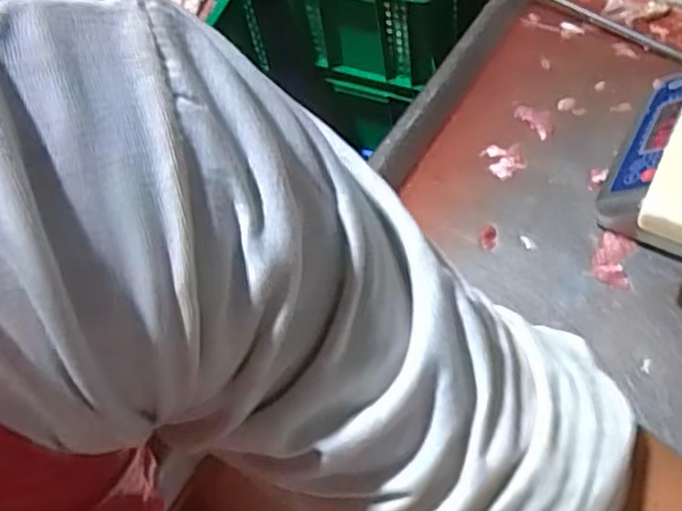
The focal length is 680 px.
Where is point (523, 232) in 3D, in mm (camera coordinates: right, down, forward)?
(190, -25, 685)

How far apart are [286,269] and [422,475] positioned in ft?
0.283

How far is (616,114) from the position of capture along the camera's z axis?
762 mm

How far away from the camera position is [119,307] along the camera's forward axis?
0.535 feet

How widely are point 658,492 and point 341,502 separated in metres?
0.133

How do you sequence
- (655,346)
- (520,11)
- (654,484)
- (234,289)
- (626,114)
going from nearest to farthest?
(234,289) → (654,484) → (655,346) → (626,114) → (520,11)

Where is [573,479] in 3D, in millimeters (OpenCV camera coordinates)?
(81, 76, 236)

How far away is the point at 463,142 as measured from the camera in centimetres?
77.8

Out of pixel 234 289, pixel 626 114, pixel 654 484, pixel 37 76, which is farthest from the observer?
pixel 626 114

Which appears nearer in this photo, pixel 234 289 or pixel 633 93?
pixel 234 289

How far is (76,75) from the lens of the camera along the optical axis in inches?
5.97

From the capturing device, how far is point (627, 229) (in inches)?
25.49

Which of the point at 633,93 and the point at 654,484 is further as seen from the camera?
the point at 633,93

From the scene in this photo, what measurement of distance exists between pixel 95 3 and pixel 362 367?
118mm

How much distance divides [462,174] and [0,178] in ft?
2.133

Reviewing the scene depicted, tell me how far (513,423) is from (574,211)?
518 millimetres

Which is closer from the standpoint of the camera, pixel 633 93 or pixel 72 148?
pixel 72 148

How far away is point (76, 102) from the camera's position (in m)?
0.151

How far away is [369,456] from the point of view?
22.1 cm

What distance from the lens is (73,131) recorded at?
151 mm

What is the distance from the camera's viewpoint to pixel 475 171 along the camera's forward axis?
0.749 meters

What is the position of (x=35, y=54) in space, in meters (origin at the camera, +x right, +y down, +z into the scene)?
(-0.063, -0.043, 0.149)
